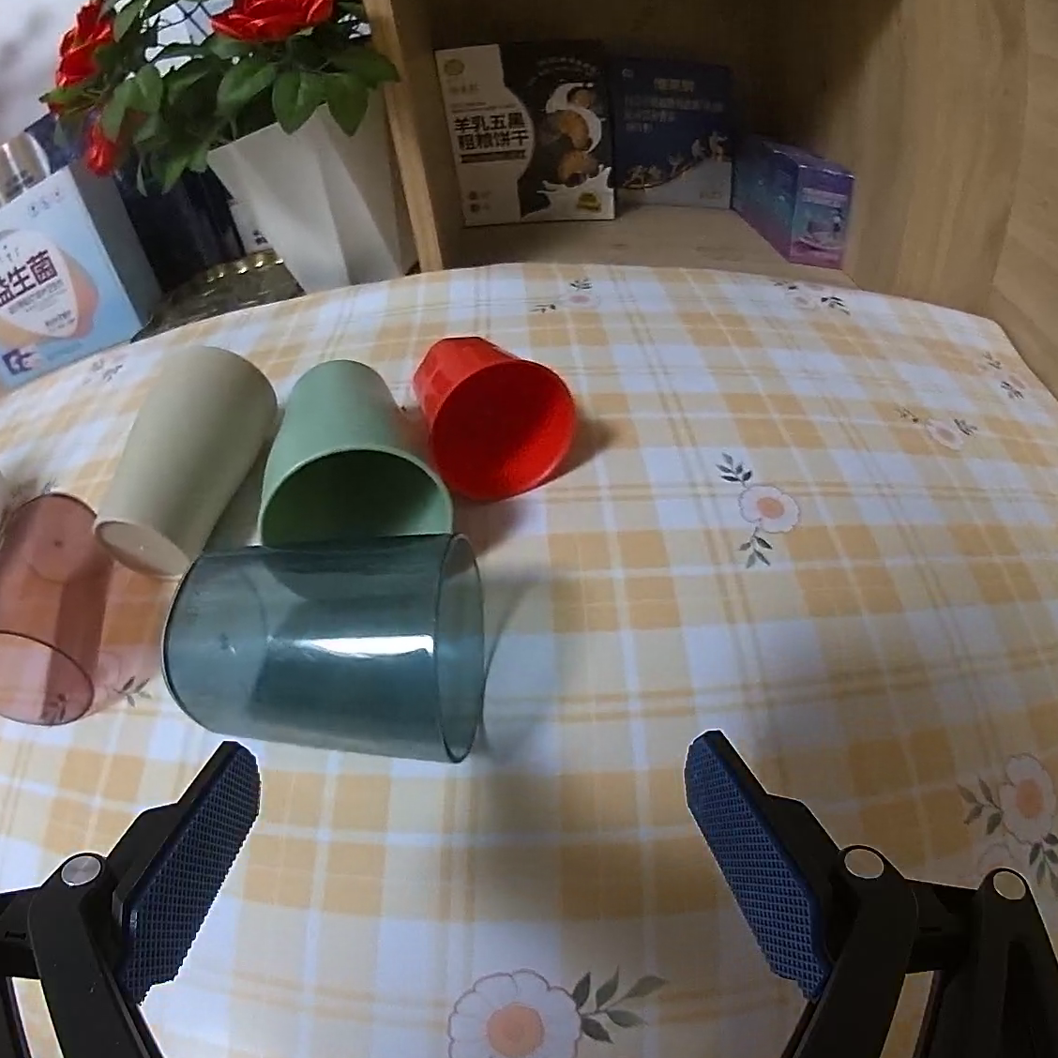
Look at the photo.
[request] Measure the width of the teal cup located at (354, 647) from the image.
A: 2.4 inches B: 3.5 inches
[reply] A
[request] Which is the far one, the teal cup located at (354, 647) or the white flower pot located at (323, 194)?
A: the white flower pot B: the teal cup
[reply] A
